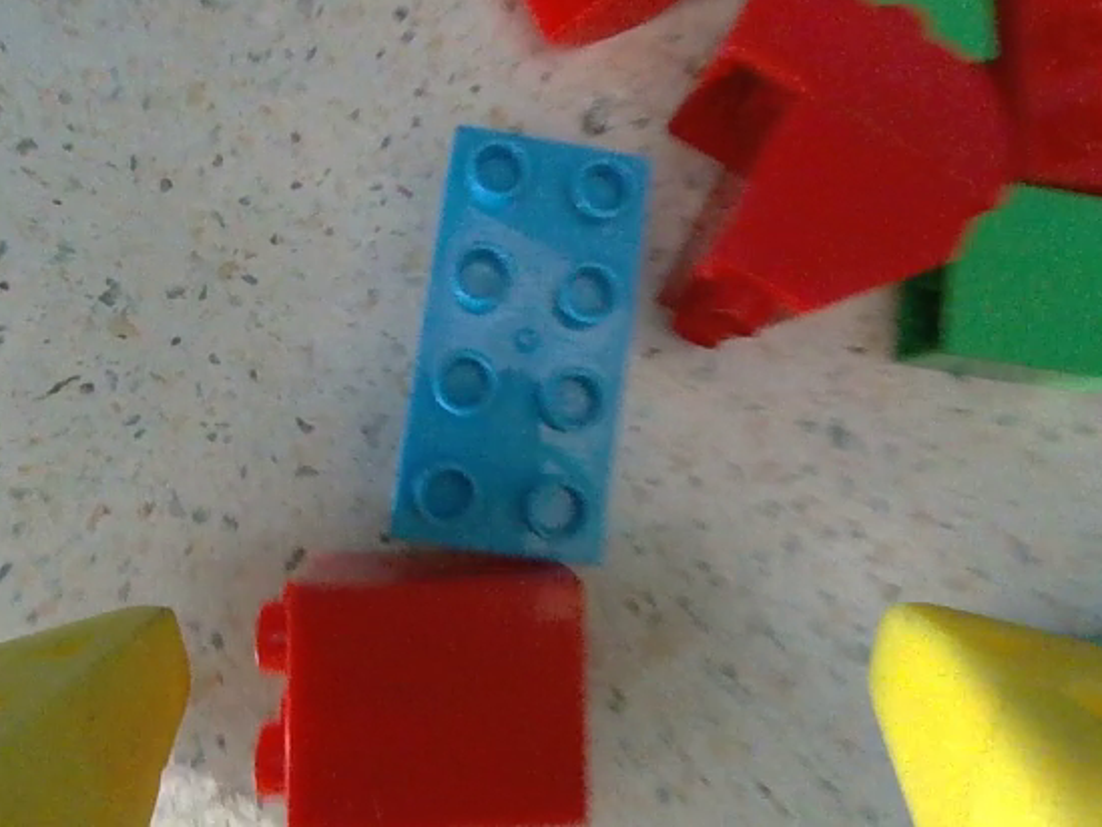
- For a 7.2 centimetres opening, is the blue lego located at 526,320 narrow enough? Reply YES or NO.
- YES
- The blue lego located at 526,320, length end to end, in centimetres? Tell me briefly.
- Around 6.2 centimetres long.
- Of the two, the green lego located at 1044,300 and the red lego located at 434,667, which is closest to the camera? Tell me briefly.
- The red lego is nearer.
